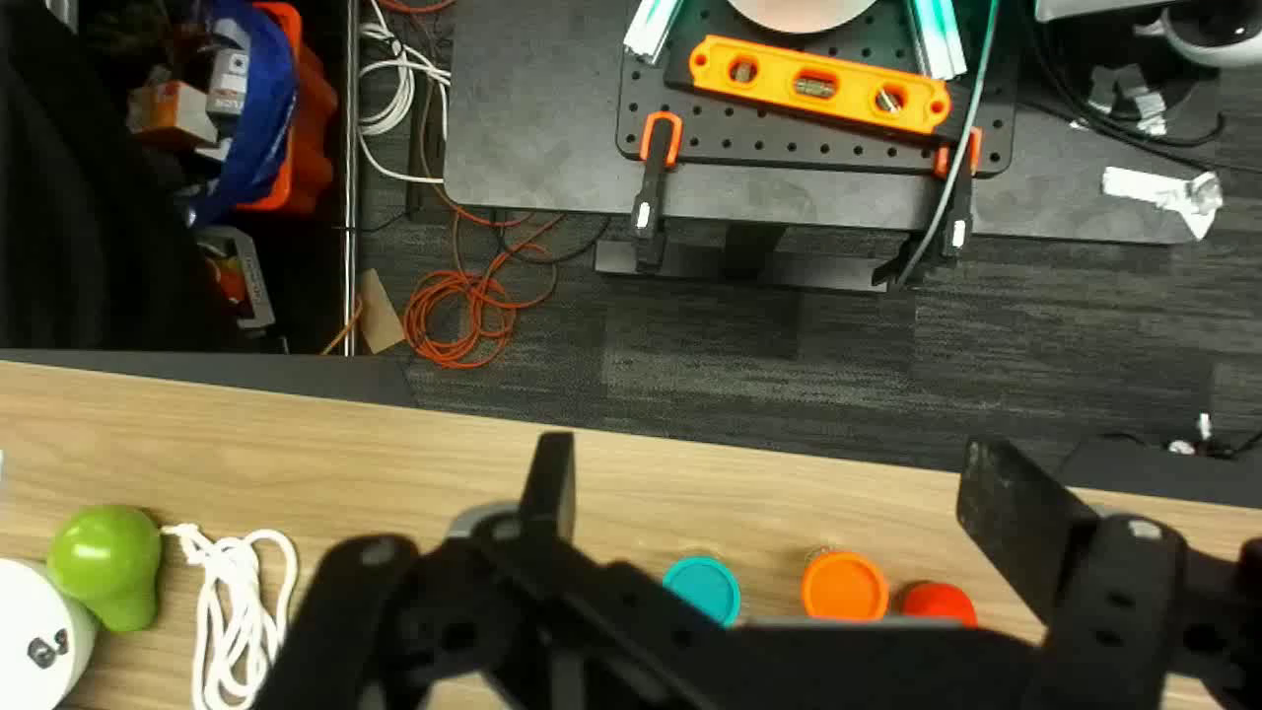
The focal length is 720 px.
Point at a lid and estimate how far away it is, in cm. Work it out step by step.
Position in the image: (843, 580)
Edge pixels: (802, 586), (887, 586)
Size in the image = 887 - 802 = 85 px
True size ≈ 5.2 cm
Distance from the camera = focal length · true size / size in the image = 720 · 5.2 / 85 = 44.0 cm
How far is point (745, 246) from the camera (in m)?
1.108
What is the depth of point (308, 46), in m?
1.577
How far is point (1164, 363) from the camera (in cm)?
148.5
